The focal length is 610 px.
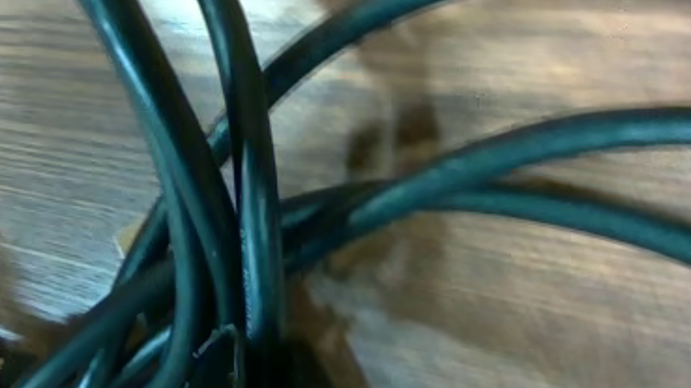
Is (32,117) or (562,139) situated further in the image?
(32,117)

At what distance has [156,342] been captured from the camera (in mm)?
111

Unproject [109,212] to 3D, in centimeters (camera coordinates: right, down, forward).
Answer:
(-5.2, 0.4, 13.0)

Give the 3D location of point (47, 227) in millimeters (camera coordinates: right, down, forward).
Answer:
(-71, 8, 137)

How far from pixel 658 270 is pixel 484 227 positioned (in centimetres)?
2.5

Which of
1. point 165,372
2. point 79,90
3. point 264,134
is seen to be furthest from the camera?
point 79,90

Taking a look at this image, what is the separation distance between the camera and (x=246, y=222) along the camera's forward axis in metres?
0.083

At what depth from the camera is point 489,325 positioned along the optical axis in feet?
0.354

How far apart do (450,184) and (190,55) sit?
0.184 feet

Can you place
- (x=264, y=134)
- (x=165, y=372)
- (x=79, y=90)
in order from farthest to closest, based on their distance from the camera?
1. (x=79, y=90)
2. (x=165, y=372)
3. (x=264, y=134)

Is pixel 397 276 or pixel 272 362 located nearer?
pixel 272 362

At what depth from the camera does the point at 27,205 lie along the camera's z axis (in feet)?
0.453

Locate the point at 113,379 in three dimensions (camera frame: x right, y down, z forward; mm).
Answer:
(-44, 35, 113)

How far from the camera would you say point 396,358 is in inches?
4.51

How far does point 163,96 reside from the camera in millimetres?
74

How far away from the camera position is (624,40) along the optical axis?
0.093 metres

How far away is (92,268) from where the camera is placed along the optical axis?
135mm

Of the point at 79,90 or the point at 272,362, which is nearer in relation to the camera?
the point at 272,362

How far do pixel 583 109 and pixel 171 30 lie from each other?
7.6 centimetres

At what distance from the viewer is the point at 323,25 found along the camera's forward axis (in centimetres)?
10.1

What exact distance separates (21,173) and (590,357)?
0.124 meters

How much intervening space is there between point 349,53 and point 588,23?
0.123 ft
